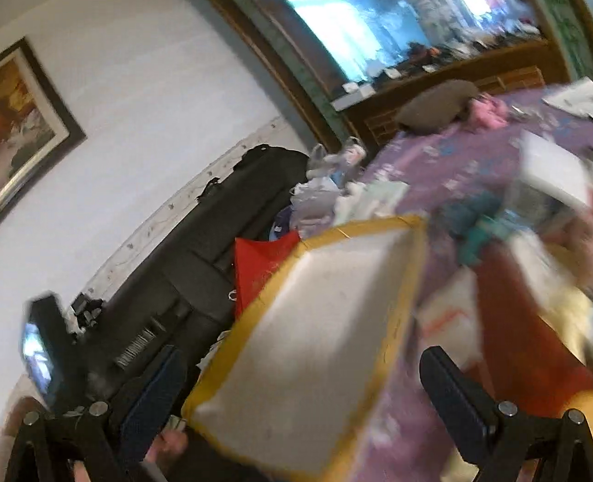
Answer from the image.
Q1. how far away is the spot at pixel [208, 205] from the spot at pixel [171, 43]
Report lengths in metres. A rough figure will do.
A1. 1.16 metres.

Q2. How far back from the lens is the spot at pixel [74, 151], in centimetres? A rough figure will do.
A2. 107 centimetres.

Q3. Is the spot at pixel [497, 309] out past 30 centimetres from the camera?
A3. No.

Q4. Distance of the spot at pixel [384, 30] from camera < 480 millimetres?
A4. No.

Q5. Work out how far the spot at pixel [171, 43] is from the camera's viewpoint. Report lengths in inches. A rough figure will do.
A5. 54 inches.

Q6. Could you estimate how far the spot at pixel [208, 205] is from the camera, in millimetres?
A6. 1360 millimetres.

